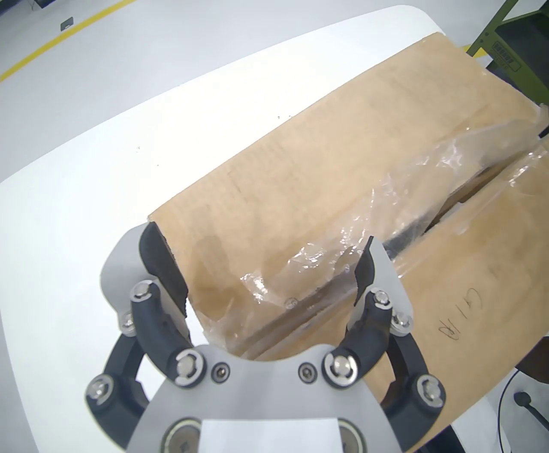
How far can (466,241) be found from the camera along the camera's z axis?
0.417 feet

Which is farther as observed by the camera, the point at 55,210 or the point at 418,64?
the point at 55,210

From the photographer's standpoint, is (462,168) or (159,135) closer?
(462,168)

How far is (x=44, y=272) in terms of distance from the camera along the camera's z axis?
0.332m

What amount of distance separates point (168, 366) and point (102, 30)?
2.109m

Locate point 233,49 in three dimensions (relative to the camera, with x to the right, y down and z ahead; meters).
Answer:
(-0.193, -1.015, 1.117)

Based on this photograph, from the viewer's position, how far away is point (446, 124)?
0.488 ft

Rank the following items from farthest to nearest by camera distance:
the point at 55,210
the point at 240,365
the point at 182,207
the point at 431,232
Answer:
the point at 55,210, the point at 182,207, the point at 431,232, the point at 240,365

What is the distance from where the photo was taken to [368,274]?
99 mm

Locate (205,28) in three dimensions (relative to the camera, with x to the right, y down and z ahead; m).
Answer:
(-0.374, -1.207, 1.160)

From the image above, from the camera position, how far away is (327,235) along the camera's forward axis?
13.6 cm

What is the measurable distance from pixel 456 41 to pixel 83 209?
1919 millimetres

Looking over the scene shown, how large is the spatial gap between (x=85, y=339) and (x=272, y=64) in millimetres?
572

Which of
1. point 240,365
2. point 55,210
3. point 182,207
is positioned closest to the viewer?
point 240,365

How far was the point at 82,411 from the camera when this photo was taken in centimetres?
28.9

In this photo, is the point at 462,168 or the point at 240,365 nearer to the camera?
the point at 240,365

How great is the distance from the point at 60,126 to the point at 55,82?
1.274 ft

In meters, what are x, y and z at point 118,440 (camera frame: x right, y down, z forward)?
(-0.043, 0.062, 0.053)

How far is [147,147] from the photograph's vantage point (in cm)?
35.6

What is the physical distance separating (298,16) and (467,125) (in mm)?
1537

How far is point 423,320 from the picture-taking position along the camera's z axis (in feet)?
0.417

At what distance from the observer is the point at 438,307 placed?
5.03 inches

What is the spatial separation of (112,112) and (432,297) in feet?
5.062
